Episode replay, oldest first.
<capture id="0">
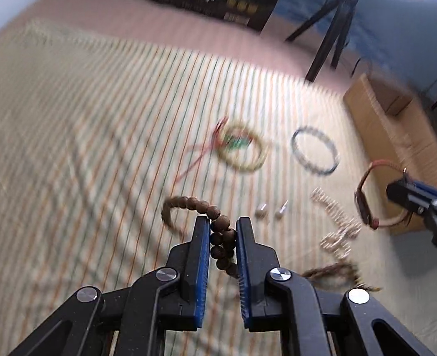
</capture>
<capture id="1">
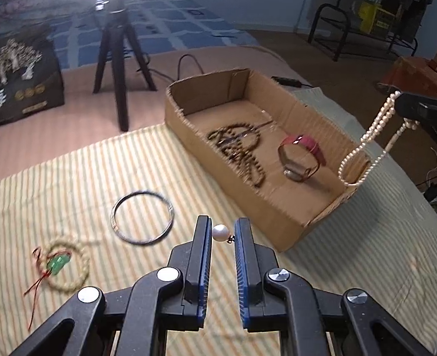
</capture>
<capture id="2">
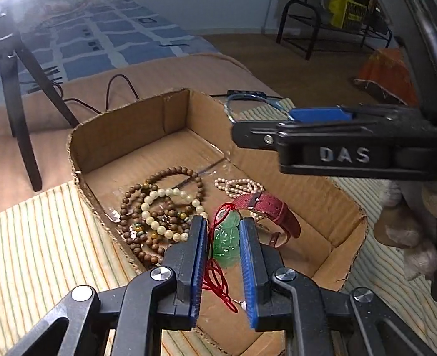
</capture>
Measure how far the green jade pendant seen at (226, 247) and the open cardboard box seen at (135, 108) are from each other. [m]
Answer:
0.211 metres.
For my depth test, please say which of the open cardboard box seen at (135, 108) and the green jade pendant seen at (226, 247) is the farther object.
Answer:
The open cardboard box.
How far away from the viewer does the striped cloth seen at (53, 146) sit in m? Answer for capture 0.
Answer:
0.214 metres.
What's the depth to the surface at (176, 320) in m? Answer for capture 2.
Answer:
0.068 metres.
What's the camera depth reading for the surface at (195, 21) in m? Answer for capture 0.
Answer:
0.394 metres.
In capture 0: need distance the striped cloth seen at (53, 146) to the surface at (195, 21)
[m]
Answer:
0.329 metres.
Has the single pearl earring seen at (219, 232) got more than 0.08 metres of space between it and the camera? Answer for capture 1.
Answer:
Yep.
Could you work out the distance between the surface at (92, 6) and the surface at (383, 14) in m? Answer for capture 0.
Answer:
1.830 metres.
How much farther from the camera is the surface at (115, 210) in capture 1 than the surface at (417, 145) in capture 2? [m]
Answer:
0.195 metres.
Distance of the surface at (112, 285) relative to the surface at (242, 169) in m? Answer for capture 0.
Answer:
0.169 metres.
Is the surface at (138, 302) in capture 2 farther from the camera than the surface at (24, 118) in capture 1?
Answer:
Nope.
